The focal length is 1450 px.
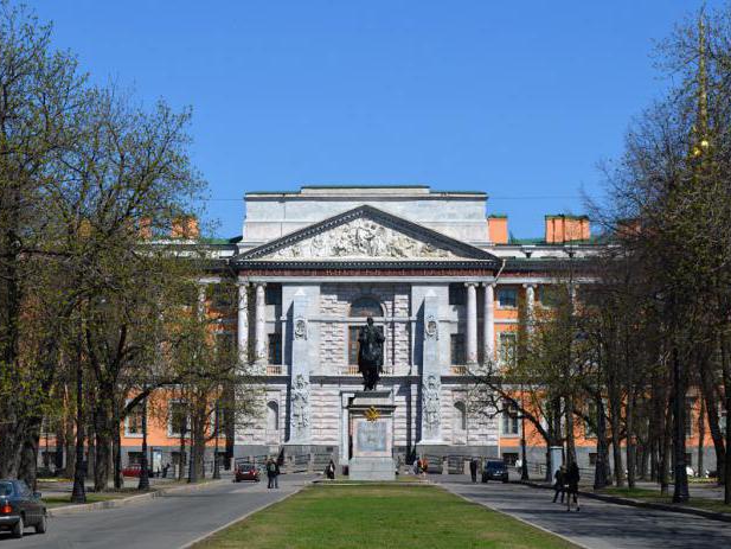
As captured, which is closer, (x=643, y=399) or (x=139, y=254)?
(x=139, y=254)

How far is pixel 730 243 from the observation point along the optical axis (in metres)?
36.3

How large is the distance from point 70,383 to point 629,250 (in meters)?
31.5

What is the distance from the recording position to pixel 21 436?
51.0 metres

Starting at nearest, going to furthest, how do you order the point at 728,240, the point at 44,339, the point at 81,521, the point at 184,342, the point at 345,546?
the point at 345,546
the point at 728,240
the point at 81,521
the point at 44,339
the point at 184,342

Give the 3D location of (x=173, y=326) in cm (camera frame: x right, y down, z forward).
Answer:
(-893, 243, 6740)

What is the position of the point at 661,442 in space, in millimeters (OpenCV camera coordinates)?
(15725, 8932, 77009)

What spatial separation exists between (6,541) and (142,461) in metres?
36.6

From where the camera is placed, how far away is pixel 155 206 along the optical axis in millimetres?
53466

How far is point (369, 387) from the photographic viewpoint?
74.7 meters

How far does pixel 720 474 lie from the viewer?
78525 mm

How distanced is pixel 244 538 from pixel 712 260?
1579cm

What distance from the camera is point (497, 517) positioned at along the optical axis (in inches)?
1633

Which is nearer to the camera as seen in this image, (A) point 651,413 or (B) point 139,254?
(B) point 139,254

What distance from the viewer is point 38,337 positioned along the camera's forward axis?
52510 millimetres

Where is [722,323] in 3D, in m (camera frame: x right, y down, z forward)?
(10.94, 1.49, 44.52)

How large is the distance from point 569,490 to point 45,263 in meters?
19.4

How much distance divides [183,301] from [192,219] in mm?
3721

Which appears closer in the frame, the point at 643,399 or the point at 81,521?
the point at 81,521

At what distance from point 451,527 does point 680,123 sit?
74.0 ft

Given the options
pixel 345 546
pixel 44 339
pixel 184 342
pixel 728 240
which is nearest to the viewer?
pixel 345 546

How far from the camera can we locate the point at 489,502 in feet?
187

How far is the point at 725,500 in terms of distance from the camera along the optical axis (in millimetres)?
51433
